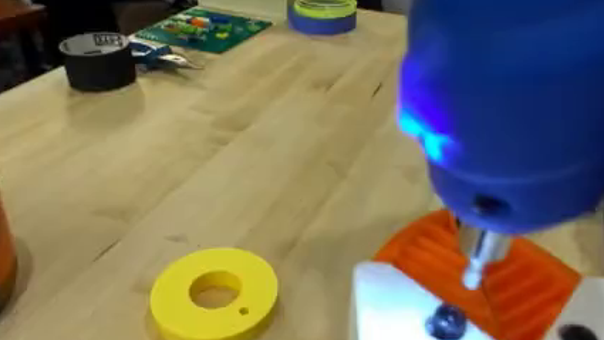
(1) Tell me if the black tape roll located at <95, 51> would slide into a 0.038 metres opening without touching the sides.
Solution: no
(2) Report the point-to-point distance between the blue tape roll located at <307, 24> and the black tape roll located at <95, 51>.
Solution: 0.345 metres
